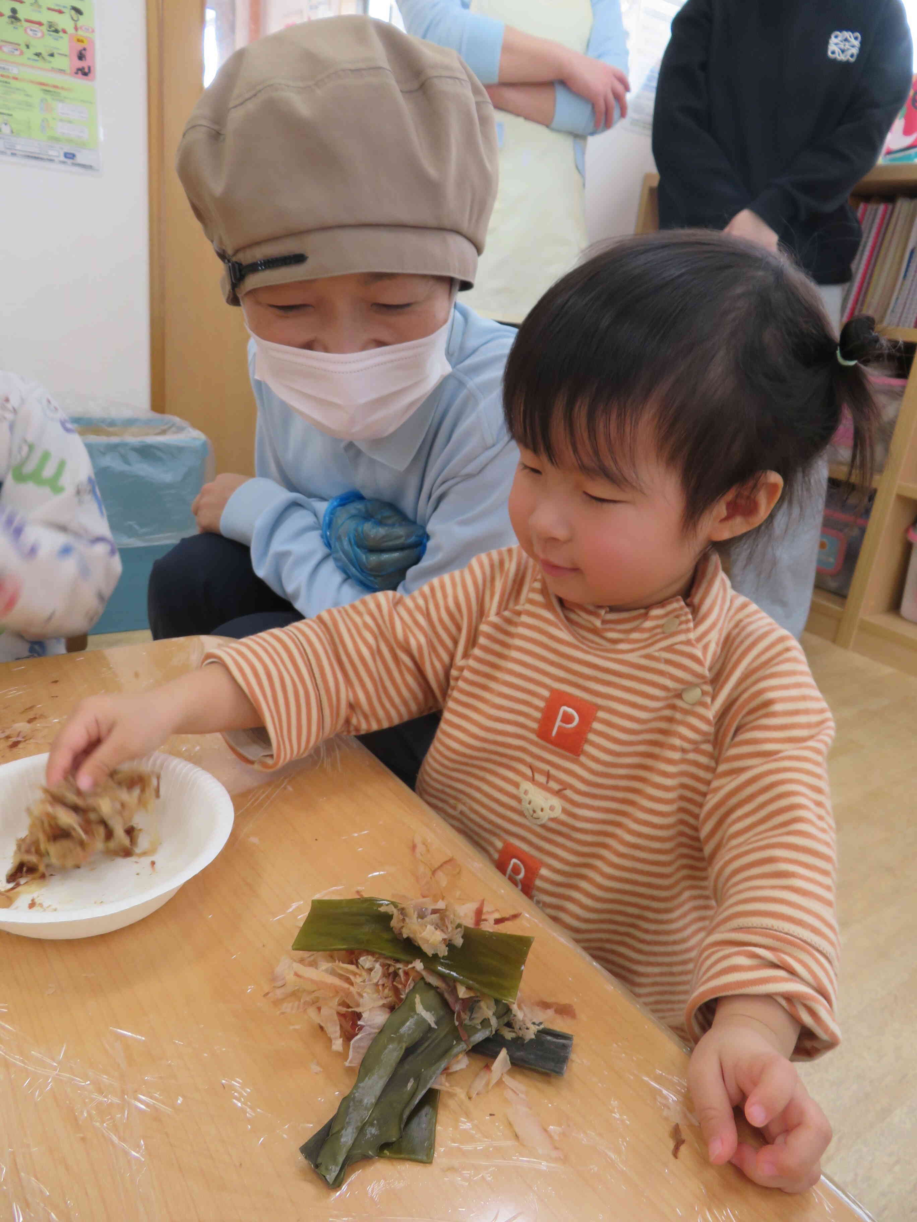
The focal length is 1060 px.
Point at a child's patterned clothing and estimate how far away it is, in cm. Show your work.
Position in the image: (599, 769)
Edge pixels: (325, 612), (834, 905)
Apparent span = sqrt((834 - 325)^2 + (905 - 612)^2) = 587 px
Real span ≈ 40.2 cm
Distance = focal length * real span / apparent span = 1060 * 40.2 / 587 = 72.6 cm
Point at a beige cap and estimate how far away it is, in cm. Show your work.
Position in the image: (341, 156)
Edge pixels: (177, 164), (495, 152)
Apparent span = sqrt((495 - 177)^2 + (164 - 152)^2) = 318 px
Real span ≈ 24.6 cm
Distance = focal length * real span / apparent span = 1060 * 24.6 / 318 = 82.0 cm
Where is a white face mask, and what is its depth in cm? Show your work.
Position in the image: (356, 383)
Edge pixels: (260, 380), (441, 380)
Apparent span = 441 - 260 = 181 px
Real span ≈ 15.8 cm
Distance = focal length * real span / apparent span = 1060 * 15.8 / 181 = 92.5 cm
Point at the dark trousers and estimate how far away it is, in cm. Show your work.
Position in the image: (250, 610)
Edge pixels: (164, 556), (423, 756)
Apparent span = sqrt((423 - 164)^2 + (756 - 556)^2) = 327 px
Real span ≈ 36.2 cm
Distance = focal length * real span / apparent span = 1060 * 36.2 / 327 = 117.3 cm
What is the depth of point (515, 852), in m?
0.747
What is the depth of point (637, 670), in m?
0.718
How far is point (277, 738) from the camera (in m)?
0.706
